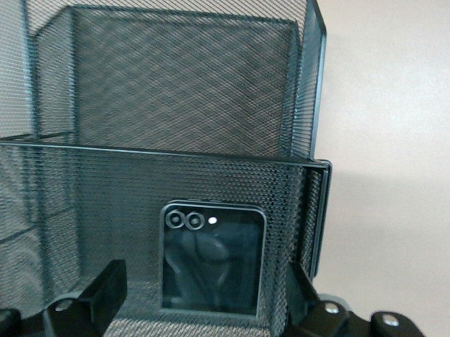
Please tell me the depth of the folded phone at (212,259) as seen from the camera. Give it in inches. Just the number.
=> 7.4
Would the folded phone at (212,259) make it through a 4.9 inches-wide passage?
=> yes
